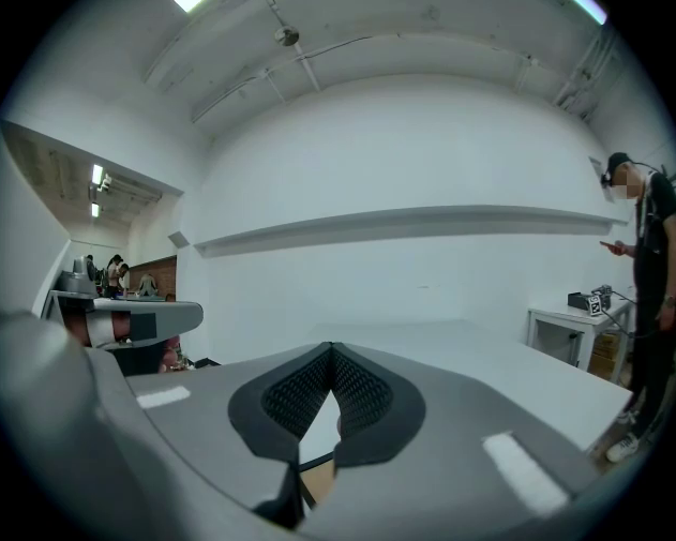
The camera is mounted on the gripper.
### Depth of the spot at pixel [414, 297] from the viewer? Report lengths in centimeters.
Somewhere near 94.9 centimeters.

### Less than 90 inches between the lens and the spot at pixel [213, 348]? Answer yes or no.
Yes

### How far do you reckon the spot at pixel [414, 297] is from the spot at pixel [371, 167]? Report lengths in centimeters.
About 87.6 centimeters apart.

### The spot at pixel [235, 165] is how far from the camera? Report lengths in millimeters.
Close to 1307 millimeters.

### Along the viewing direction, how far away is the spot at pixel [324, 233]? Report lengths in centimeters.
Approximately 112.7 centimeters.

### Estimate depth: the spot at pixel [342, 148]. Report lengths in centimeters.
Approximately 99.6 centimeters.

